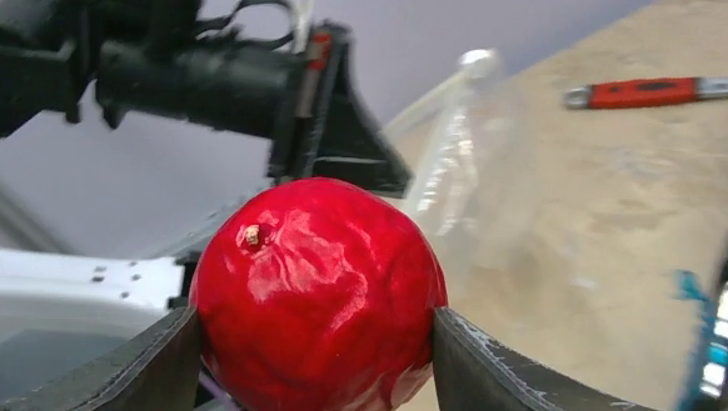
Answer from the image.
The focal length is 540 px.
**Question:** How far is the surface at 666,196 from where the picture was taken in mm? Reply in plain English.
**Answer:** That's 513 mm.

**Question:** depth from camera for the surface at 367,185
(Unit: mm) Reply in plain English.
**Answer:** 366 mm.

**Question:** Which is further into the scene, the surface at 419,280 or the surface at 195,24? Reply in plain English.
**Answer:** My answer is the surface at 195,24.

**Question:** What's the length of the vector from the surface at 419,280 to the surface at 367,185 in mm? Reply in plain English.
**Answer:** Roughly 226 mm.

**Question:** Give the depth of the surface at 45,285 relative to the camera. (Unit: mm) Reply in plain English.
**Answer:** Somewhere near 408 mm.

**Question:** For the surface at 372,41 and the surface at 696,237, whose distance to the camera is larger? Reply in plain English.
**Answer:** The surface at 372,41, it's more distant.

